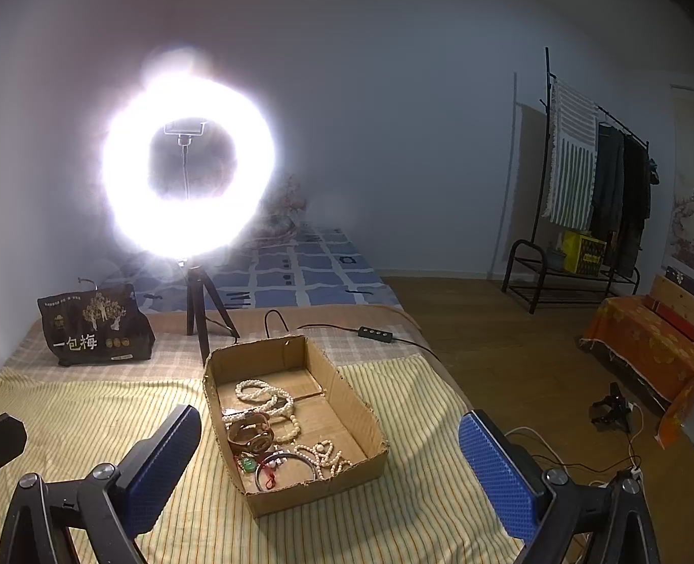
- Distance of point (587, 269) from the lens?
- Maybe 68 inches.
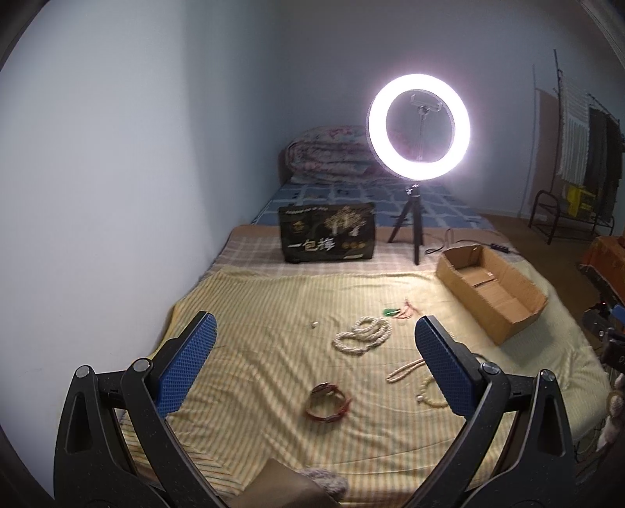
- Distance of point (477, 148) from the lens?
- Maybe 61 inches.
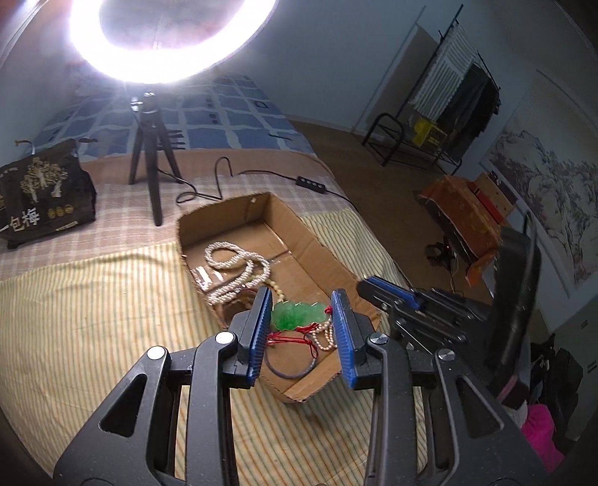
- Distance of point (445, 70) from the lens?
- Maybe 49 inches.
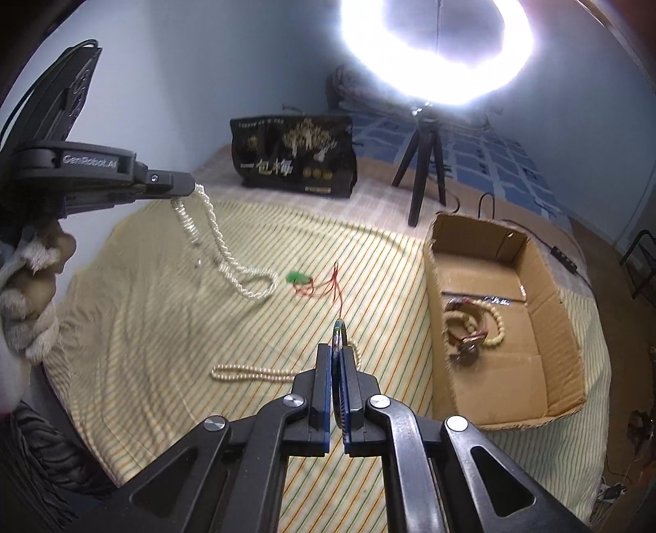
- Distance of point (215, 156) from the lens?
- Maybe 23 inches.
